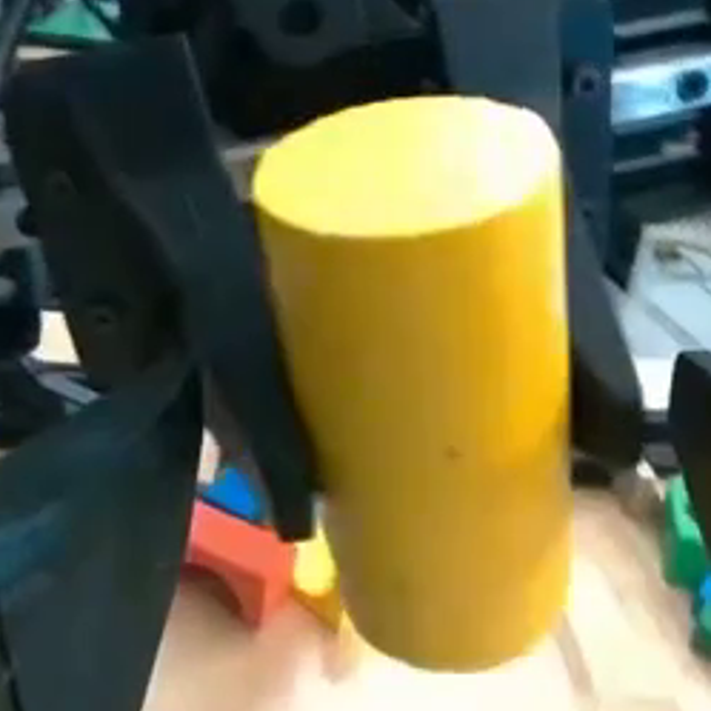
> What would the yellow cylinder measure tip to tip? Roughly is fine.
6 cm
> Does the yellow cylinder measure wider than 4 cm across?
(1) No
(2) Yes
(1) No
